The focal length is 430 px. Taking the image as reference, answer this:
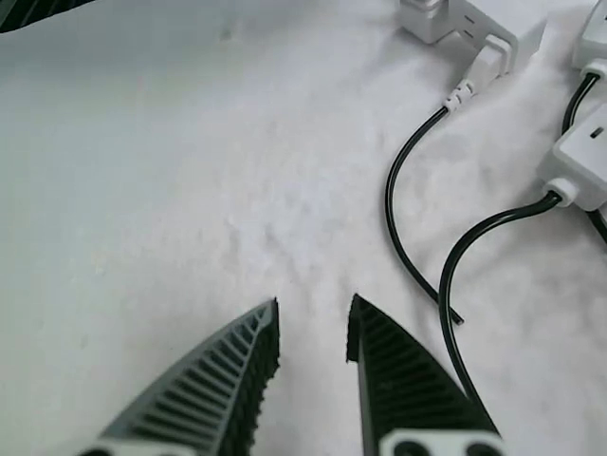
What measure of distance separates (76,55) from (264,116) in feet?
0.760

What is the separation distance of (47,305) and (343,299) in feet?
0.578

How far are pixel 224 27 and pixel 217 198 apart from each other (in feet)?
0.533

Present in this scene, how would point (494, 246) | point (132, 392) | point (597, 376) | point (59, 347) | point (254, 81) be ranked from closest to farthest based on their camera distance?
point (597, 376), point (494, 246), point (132, 392), point (59, 347), point (254, 81)

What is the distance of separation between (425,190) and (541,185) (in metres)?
0.049

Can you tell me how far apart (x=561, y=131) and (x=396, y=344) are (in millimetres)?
149

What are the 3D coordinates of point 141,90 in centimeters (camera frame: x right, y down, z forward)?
(-12.4, -10.4, 32.7)

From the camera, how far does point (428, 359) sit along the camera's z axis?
10.4cm

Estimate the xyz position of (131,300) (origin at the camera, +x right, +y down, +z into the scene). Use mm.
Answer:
(-93, 39, 232)

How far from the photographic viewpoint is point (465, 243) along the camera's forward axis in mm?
169

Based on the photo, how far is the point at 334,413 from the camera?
6.77 inches

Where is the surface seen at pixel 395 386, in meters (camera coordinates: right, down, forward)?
(0.020, 0.035, 0.095)

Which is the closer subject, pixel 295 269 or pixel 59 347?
pixel 295 269

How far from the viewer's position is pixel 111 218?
0.881 feet

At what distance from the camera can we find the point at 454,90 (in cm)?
21.8

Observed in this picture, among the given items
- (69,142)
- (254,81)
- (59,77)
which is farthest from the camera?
(59,77)

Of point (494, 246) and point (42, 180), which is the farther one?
point (42, 180)

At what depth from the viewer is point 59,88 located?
36.9 centimetres

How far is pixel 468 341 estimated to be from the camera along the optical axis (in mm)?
169

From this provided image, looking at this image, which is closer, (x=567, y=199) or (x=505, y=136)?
(x=567, y=199)

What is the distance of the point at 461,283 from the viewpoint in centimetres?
18.1

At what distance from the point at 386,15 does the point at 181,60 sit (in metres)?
0.156

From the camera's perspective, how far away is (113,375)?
213mm
